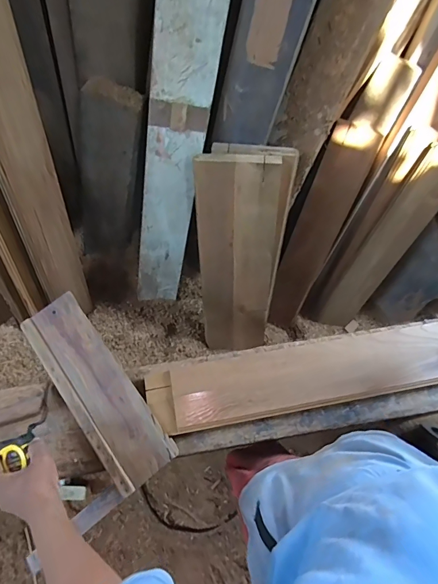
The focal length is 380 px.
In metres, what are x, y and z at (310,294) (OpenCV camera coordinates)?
(0.307, 0.009, 1.281)

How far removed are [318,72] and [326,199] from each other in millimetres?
345

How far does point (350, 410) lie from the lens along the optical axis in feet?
2.521

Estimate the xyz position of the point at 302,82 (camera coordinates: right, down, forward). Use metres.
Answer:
(0.173, -0.437, 0.797)

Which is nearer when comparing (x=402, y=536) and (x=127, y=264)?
(x=402, y=536)

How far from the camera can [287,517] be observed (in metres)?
0.504

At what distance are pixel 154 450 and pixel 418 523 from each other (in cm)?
48.3

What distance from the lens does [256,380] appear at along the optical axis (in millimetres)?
752

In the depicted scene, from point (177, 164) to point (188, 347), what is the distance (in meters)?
0.608

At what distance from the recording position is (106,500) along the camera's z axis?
2.191 ft

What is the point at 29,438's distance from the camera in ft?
2.043

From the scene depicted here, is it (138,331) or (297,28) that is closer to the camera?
(297,28)

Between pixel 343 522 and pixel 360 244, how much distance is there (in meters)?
0.873

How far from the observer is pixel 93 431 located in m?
0.709

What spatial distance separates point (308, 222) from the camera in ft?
3.596

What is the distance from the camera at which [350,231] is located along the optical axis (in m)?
1.076

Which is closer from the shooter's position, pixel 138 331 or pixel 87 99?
pixel 87 99

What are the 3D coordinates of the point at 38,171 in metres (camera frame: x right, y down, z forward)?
(-0.383, -0.257, 0.813)

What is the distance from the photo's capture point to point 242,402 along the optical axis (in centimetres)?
72.9

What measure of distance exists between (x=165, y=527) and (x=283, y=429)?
2.481 ft

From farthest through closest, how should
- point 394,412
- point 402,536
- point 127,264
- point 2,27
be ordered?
point 127,264 > point 394,412 > point 2,27 > point 402,536

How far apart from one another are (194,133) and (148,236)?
1.061 feet

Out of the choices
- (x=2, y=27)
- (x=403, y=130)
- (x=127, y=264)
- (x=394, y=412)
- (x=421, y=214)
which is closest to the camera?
(x=2, y=27)
